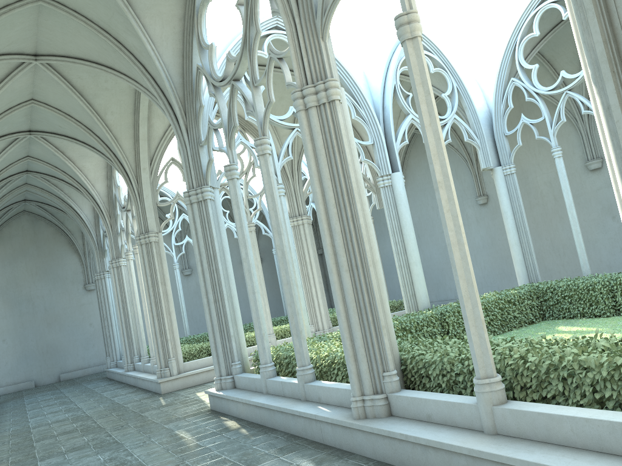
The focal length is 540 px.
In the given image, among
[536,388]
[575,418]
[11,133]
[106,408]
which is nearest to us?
[575,418]

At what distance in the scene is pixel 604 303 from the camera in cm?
1126

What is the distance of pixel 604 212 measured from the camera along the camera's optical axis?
54.1 ft

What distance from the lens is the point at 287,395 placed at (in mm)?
7764

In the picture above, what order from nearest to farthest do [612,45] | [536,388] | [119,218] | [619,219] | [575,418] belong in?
1. [612,45]
2. [575,418]
3. [536,388]
4. [619,219]
5. [119,218]

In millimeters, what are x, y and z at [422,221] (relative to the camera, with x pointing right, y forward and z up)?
(4881, 23589, 519)

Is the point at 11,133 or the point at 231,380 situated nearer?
the point at 231,380

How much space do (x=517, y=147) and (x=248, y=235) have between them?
8.58 meters

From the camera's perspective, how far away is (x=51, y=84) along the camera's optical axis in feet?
41.2

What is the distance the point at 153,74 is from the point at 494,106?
29.2 feet

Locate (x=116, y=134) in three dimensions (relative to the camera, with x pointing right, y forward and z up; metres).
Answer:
(-4.92, 13.61, 2.49)

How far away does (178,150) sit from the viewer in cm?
1509

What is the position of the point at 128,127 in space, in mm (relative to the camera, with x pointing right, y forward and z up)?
(-4636, 13682, 2692)

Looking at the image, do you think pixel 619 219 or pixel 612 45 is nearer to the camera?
pixel 612 45

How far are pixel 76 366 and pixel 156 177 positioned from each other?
13699mm

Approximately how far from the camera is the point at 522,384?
4634 millimetres

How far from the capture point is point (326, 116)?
6.05 metres

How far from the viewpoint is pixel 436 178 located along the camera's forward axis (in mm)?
4676

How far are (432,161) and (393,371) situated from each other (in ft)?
7.60

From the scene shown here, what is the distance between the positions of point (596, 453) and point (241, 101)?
9088mm

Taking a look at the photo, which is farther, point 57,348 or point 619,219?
point 57,348

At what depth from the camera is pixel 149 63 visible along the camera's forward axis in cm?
996

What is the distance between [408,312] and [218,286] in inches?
179
